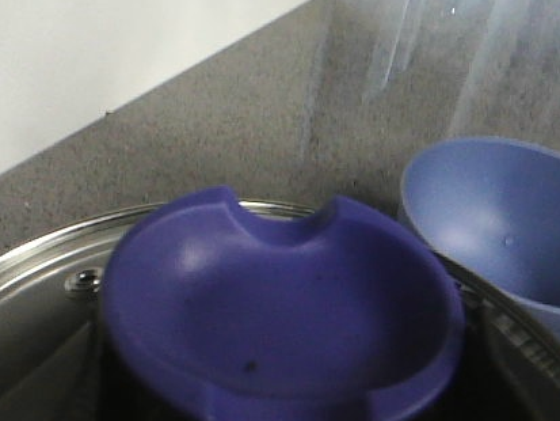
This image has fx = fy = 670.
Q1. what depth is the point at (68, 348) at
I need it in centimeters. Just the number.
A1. 9.7

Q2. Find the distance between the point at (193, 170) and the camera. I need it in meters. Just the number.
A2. 0.471

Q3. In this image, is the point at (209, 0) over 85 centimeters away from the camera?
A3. no

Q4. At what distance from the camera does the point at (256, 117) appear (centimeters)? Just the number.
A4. 53.3

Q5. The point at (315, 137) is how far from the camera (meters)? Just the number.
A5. 0.524

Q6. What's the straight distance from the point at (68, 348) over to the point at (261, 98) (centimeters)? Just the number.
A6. 47.2

